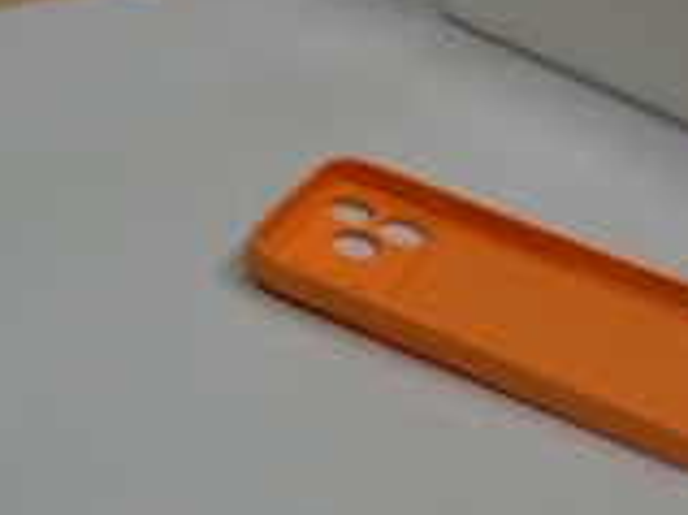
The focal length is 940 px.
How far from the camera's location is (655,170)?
400mm

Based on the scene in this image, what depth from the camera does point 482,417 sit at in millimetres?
262

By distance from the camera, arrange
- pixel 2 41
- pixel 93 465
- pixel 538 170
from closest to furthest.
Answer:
1. pixel 93 465
2. pixel 538 170
3. pixel 2 41

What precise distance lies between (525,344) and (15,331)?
0.494 ft

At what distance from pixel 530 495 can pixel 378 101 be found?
8.57 inches

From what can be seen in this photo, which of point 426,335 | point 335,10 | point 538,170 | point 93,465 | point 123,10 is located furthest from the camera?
point 335,10

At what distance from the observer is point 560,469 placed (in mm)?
250

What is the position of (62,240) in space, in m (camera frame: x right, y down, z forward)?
(-0.091, -0.006, 0.297)

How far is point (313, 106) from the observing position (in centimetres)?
40.3

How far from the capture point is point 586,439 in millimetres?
263

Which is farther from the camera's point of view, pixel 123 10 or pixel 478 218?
pixel 123 10

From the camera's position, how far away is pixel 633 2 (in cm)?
43.3

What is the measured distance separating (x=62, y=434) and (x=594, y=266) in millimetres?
183

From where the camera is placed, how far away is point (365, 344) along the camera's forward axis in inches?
11.03

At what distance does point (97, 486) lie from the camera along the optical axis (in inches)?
8.54

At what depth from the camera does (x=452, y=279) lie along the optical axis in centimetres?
31.0

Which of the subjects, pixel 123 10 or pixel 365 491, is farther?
pixel 123 10

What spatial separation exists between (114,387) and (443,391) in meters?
0.09

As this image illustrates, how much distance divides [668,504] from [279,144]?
0.642ft

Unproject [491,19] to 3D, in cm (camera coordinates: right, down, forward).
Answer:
(6.9, -11.4, 48.4)

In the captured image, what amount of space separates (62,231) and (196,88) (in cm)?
12.0

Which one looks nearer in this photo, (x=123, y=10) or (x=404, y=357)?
(x=404, y=357)

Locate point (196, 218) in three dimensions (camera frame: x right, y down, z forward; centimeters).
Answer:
(-5.1, -1.3, 32.0)
